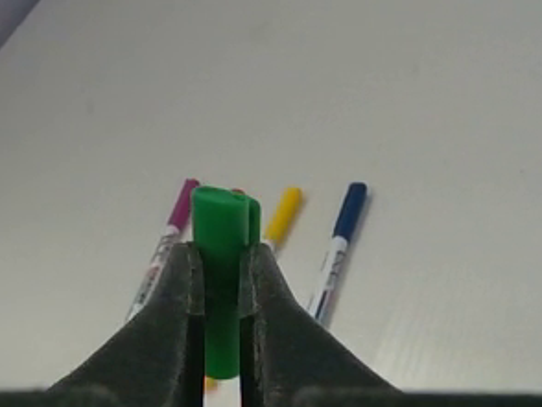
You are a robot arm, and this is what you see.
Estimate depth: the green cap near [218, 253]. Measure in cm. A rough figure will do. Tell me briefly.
Depth: 14 centimeters.
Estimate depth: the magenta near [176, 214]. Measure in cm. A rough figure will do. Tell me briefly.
Depth: 52 centimeters.
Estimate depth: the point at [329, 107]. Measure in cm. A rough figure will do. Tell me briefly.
Depth: 54 centimeters.
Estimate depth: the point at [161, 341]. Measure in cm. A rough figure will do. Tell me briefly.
Depth: 9 centimeters.
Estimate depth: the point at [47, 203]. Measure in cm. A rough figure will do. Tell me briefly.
Depth: 61 centimeters.
